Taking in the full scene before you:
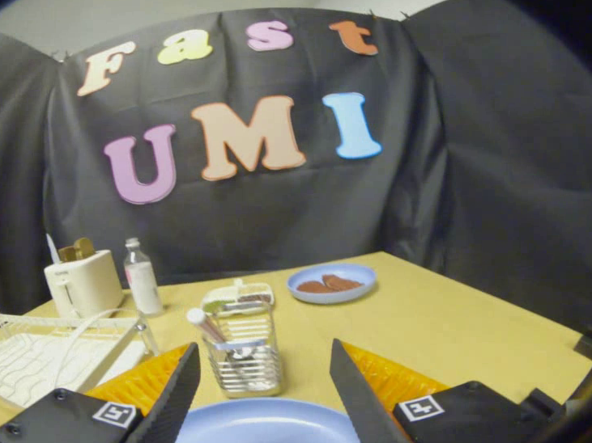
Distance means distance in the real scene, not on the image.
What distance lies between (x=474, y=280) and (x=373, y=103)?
2.850 feet

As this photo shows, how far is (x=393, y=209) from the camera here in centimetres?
92.6

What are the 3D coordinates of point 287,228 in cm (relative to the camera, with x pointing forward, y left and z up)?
(92.1, 3.0, -2.7)

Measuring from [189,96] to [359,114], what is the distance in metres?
0.631

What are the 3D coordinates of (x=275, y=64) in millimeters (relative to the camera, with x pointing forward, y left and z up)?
(859, 57, 709)

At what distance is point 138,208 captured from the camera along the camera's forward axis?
33.36 inches

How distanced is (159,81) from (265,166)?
0.603m

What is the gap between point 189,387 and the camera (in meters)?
0.095

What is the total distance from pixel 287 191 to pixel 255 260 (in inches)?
11.91

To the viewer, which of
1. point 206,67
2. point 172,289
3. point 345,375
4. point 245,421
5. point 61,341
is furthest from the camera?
point 206,67

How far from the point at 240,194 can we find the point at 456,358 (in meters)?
0.820

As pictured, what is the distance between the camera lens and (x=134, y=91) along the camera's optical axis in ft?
2.577

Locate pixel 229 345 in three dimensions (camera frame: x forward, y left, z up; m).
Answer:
(0.215, 0.060, -0.132)

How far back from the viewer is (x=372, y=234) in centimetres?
90.1

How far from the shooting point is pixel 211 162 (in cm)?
87.1

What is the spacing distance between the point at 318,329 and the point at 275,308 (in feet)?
0.457

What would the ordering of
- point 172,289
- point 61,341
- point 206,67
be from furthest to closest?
1. point 206,67
2. point 172,289
3. point 61,341

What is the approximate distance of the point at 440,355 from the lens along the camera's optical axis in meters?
0.273

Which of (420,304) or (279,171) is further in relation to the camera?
(279,171)

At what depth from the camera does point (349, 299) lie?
50.5cm

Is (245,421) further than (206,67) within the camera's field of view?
No

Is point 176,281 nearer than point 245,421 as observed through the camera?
No

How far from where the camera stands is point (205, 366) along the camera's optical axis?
0.300m
